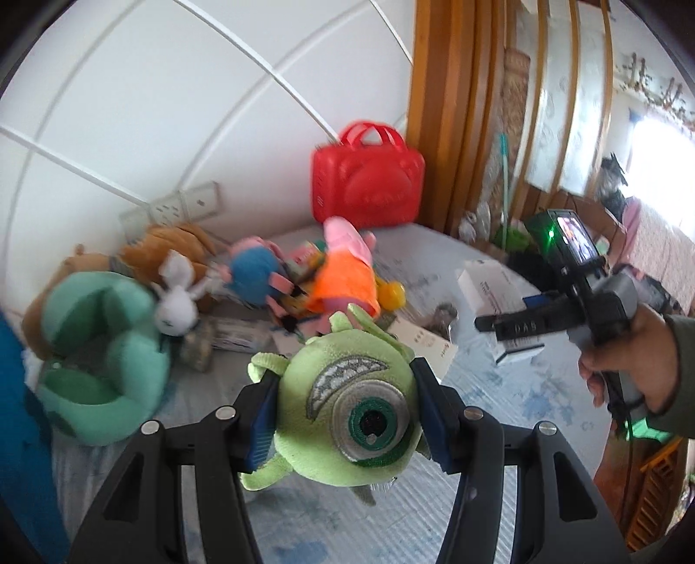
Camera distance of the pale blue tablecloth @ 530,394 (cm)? 35.1
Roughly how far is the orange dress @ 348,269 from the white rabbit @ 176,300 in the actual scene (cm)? 25.9
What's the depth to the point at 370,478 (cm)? 8.8
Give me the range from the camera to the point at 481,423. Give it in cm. 6.7
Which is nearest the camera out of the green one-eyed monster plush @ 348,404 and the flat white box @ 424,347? green one-eyed monster plush
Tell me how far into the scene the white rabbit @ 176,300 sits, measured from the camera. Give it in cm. 32.6
